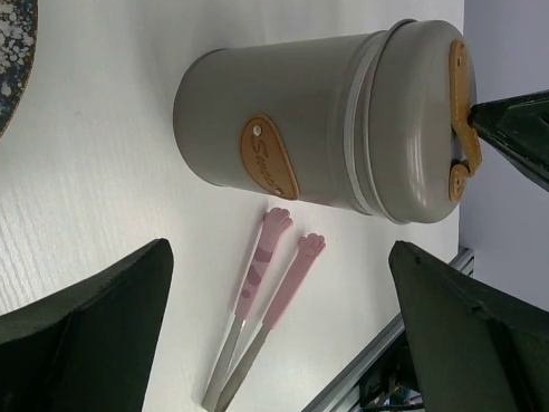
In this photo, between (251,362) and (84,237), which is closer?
(84,237)

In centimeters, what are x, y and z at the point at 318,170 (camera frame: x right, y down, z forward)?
(2.4, -1.9, 23.0)

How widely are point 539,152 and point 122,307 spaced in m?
0.223

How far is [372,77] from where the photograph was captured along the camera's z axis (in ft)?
0.655

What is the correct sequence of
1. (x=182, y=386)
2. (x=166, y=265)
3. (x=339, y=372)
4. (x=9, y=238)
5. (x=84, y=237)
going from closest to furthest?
(x=166, y=265) → (x=9, y=238) → (x=84, y=237) → (x=182, y=386) → (x=339, y=372)

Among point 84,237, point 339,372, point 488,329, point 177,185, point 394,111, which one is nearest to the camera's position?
point 488,329

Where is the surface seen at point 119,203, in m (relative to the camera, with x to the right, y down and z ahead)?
(-0.099, -0.002, 0.283)

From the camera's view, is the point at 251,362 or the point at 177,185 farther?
the point at 251,362

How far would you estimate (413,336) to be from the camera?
4.92 inches

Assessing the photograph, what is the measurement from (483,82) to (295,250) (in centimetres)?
51.8

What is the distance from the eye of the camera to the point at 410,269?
12.8 centimetres

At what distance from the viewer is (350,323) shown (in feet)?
1.721

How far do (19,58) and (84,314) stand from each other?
177 millimetres

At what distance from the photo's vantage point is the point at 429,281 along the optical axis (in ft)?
0.367

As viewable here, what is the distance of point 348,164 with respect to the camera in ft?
0.706

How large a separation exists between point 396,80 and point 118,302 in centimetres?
15.3

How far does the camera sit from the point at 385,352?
1.929 ft

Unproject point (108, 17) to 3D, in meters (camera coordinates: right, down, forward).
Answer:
(-0.099, -0.112, 0.258)

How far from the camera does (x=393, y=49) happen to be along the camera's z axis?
201 mm

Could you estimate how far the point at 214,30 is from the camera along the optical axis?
0.315 m

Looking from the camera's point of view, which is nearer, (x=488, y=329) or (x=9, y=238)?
(x=488, y=329)

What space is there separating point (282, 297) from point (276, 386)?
0.099 m

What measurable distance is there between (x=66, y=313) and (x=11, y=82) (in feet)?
0.562
